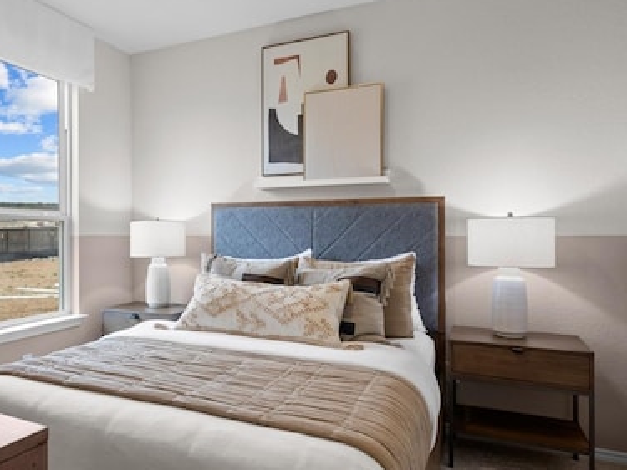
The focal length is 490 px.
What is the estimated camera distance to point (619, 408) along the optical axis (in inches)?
115

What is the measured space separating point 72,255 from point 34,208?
44 cm

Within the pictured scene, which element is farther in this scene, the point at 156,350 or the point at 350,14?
the point at 350,14

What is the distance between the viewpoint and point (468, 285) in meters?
3.14

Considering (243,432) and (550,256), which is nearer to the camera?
(243,432)

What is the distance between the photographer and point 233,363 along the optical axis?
197 centimetres

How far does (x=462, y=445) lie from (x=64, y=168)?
3.10 m

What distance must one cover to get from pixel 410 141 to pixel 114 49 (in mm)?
2371

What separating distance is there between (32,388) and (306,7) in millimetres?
2804

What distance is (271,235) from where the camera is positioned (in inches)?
134

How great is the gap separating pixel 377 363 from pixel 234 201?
1915 mm

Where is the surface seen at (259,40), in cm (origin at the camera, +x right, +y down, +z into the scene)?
(-40, -138, 352)

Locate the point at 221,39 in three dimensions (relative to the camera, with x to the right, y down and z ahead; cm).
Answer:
(-70, -146, 363)

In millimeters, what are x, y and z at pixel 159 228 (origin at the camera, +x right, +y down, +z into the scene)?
(-1110, -49, 3413)

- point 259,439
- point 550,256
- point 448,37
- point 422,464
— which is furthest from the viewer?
point 448,37

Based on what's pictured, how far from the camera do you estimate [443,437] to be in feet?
9.58

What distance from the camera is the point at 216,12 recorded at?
326cm

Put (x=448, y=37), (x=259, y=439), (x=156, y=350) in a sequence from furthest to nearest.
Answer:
(x=448, y=37)
(x=156, y=350)
(x=259, y=439)

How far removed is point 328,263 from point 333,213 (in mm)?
469

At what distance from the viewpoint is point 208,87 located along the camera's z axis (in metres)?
3.66

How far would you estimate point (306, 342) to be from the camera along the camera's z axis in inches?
92.8

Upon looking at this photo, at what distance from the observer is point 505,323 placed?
278 centimetres

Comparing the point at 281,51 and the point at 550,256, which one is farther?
the point at 281,51
